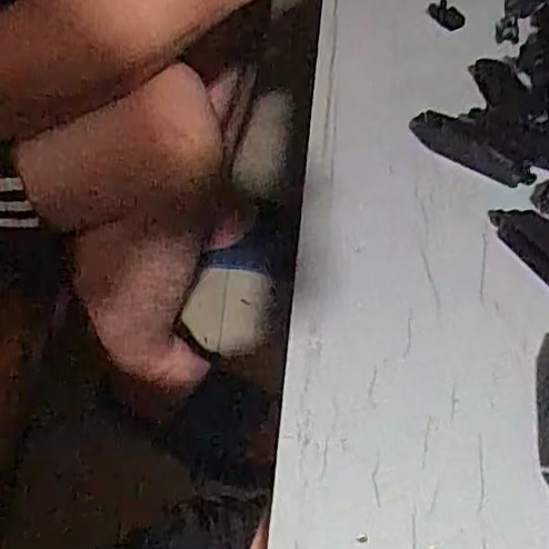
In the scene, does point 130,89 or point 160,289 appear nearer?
point 130,89

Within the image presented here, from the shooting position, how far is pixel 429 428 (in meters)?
0.304

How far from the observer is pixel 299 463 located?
0.299m

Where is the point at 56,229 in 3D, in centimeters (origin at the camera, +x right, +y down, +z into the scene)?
(-18.8, -3.9, 61.8)

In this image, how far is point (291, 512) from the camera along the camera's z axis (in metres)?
0.286

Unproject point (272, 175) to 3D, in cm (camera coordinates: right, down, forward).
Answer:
(-0.2, -14.2, 101.7)

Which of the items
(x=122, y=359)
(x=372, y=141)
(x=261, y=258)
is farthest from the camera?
(x=261, y=258)

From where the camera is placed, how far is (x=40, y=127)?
537mm

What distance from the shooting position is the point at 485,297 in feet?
1.131

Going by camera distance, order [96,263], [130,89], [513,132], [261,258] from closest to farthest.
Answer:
[513,132], [130,89], [96,263], [261,258]

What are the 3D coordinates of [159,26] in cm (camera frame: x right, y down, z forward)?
(-9.0, -19.5, 55.9)

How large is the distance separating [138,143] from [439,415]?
34.6 cm

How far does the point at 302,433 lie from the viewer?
0.307 metres

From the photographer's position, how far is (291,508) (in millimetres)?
287

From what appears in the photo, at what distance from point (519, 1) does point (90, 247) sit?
0.399 metres

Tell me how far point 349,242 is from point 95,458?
64.5 centimetres

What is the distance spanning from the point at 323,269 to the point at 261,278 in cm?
73.5

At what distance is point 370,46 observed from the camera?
0.490 meters

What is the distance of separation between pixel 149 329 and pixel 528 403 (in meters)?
0.531

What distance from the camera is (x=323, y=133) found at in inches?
17.00

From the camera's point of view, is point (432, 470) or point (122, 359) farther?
point (122, 359)

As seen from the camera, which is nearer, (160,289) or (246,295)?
(160,289)

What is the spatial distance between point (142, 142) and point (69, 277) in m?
0.181
